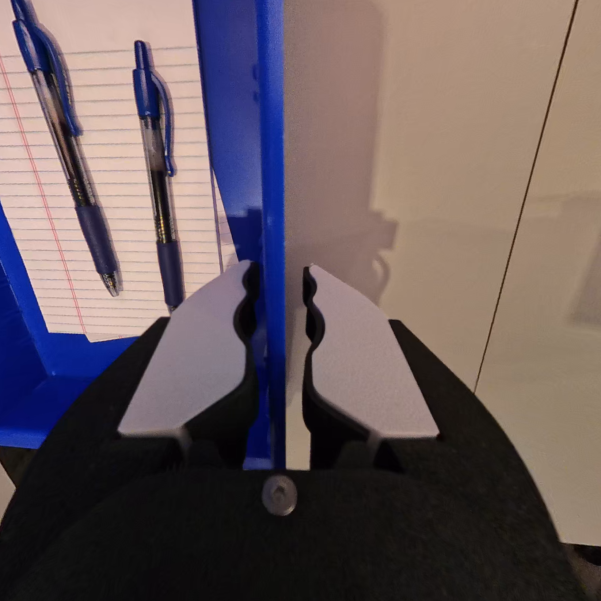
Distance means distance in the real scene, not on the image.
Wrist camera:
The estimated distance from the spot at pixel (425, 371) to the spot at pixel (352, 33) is 15 cm.
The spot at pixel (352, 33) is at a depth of 13 cm.
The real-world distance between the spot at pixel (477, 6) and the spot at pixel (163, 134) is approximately 15 cm.
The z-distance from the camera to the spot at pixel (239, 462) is 17 cm.
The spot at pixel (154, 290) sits 18 cm from the camera.
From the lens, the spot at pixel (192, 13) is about 12 cm away.
